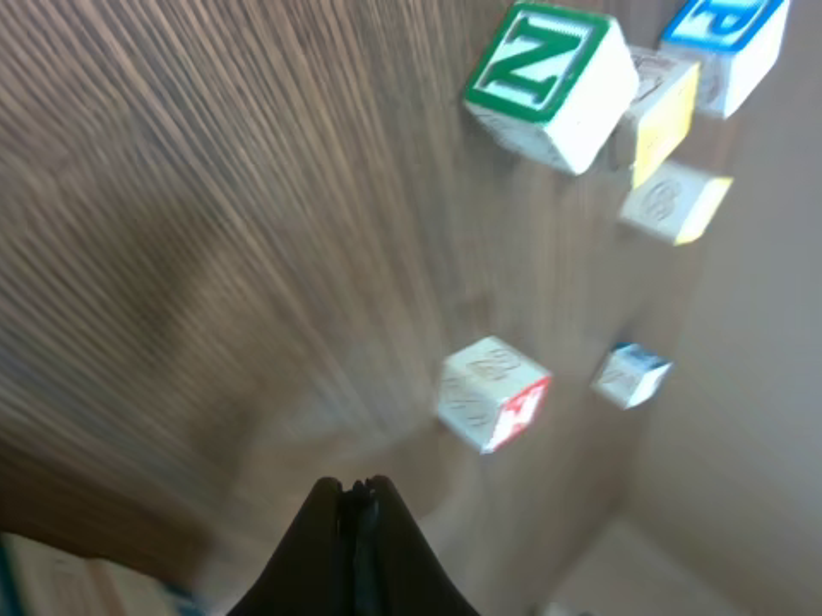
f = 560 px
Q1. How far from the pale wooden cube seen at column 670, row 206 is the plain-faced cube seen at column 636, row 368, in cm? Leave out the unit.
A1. 14.8

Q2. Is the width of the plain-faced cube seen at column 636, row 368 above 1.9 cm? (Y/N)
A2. Y

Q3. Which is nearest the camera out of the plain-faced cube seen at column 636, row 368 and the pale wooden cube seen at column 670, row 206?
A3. pale wooden cube

